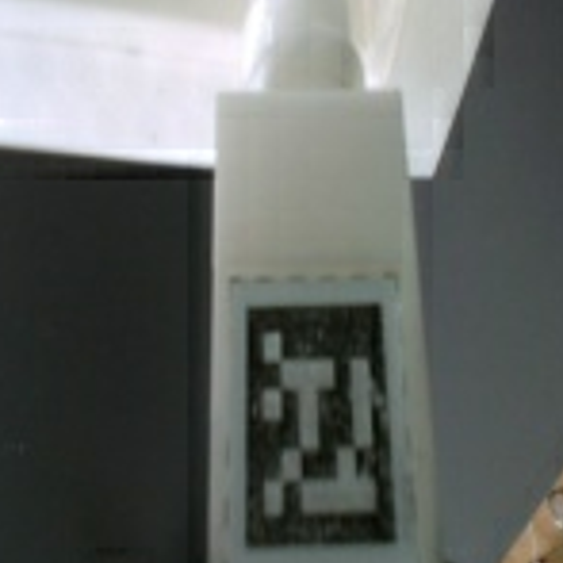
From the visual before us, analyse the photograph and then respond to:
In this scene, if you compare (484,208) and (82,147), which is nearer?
(82,147)

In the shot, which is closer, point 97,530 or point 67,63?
point 67,63

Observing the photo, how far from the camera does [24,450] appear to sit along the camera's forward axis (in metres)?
0.279

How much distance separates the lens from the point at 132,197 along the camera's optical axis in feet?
0.680

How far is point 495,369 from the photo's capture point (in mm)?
277

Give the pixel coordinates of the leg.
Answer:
(323, 411)

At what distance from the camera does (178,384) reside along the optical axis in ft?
0.865

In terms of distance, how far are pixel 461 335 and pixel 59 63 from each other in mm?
181

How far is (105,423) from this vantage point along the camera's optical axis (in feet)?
0.900

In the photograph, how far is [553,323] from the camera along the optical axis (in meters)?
0.264

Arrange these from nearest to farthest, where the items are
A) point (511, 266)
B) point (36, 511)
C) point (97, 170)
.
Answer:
point (97, 170) → point (511, 266) → point (36, 511)

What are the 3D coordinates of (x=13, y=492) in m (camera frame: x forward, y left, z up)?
(0.298, 0.131, -0.058)

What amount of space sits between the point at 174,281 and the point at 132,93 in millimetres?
87

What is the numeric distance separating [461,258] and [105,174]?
13.4cm

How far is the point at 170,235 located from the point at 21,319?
65mm

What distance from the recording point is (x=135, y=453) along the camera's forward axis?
0.949 ft

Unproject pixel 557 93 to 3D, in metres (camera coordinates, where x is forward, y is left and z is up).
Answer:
(0.198, -0.090, 0.034)

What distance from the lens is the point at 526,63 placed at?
19.1cm
